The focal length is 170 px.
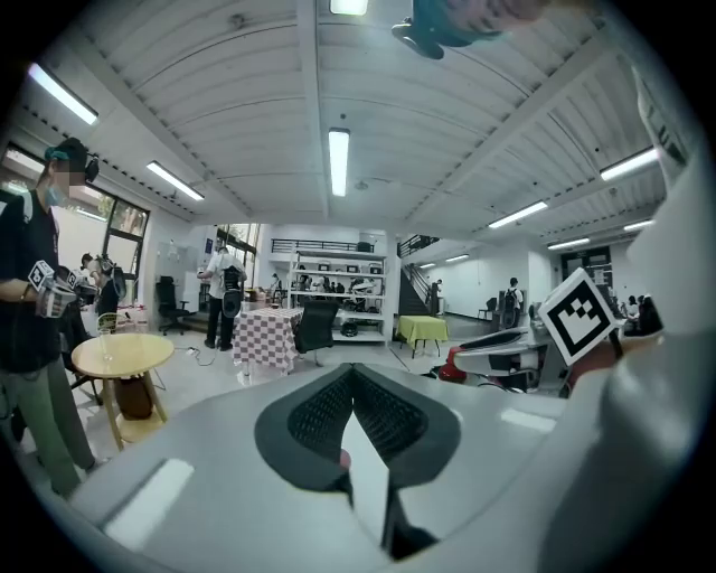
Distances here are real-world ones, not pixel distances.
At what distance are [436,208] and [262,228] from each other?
5315 millimetres

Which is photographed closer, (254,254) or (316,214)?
(316,214)

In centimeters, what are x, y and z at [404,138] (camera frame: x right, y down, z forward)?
(59.1, -172.0, 159.2)

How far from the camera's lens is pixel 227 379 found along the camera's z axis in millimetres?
1554

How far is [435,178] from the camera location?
2251 millimetres

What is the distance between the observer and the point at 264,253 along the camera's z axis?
5221 millimetres

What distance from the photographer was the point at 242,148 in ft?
5.49

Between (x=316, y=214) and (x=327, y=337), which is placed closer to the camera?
(x=327, y=337)

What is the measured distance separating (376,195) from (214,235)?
5.06 meters

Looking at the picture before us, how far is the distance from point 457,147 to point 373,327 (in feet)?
11.94

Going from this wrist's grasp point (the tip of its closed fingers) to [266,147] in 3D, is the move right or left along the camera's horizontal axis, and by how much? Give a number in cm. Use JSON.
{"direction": "left", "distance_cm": 116.8}

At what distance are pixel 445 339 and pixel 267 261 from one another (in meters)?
5.43

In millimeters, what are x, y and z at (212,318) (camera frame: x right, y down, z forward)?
(-2416, 588, 2357)

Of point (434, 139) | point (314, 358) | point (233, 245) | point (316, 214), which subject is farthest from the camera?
point (233, 245)

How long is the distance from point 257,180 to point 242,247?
350.7 cm

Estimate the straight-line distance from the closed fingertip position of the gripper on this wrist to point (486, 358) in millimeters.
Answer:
147

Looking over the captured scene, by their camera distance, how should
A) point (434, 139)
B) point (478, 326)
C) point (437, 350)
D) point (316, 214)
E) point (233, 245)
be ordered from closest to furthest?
point (434, 139), point (437, 350), point (316, 214), point (478, 326), point (233, 245)

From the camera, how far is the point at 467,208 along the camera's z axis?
2.92 metres

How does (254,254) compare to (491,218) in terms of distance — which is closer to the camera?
(491,218)

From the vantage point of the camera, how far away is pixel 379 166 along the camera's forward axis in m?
2.14

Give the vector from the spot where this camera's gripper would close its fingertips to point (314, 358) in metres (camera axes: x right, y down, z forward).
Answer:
(-0.626, 1.124, 2.390)

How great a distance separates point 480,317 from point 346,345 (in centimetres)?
438.8

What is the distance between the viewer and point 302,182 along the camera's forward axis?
262.3 cm

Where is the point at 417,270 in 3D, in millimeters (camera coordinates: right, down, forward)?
(2260, -486, 5809)

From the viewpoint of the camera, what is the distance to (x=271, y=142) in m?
1.67

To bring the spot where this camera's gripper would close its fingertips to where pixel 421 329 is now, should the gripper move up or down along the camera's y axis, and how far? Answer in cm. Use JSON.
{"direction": "down", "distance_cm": 71.2}

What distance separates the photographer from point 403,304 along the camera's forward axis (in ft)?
17.87
